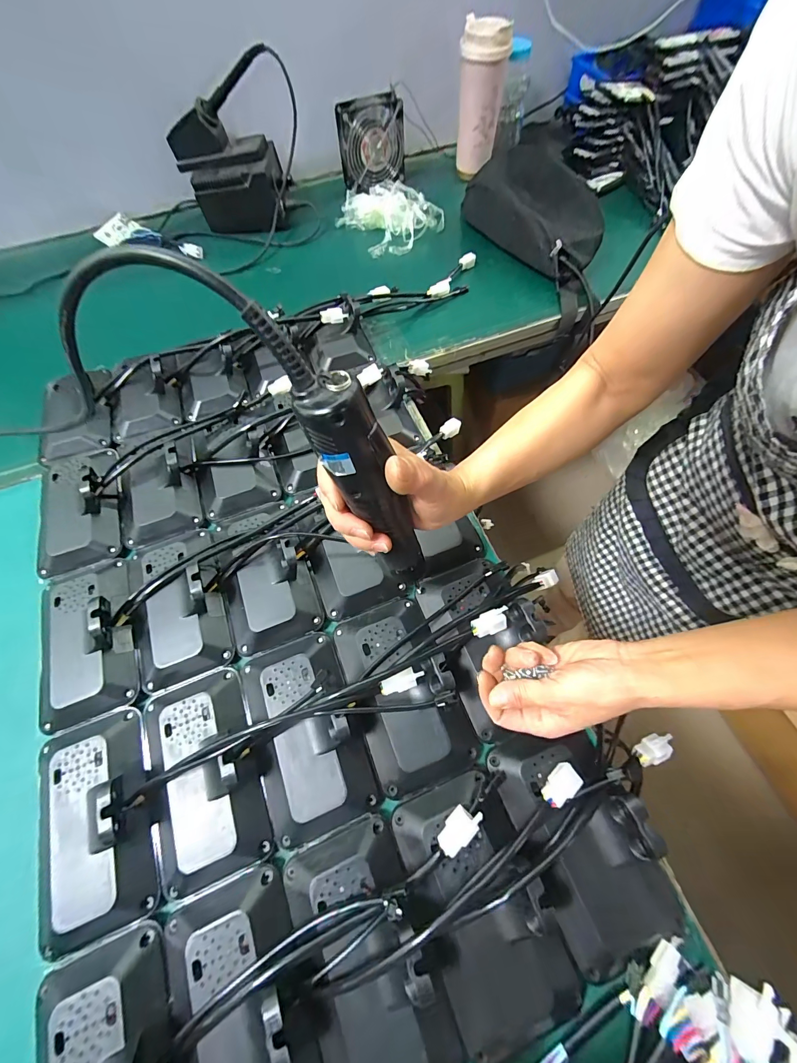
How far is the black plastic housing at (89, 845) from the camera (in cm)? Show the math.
Edge pixels: (97, 718), (96, 940)
Real size ≈ 18.4 cm
Apparent size = √((97 − 96)² + (940 − 718)²) = 222 px
Focal length ≈ 370 px
Distance from the camera = focal length × real size ÷ apparent size = 370 × 18.4 ÷ 222 = 30.7 cm
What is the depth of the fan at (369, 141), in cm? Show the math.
Edge pixels: (368, 96), (368, 190)
Real size ≈ 18.0 cm
Apparent size = 190 − 96 = 94 px
Distance from the camera = focal length × real size ÷ apparent size = 370 × 18.0 ÷ 94 = 70.9 cm
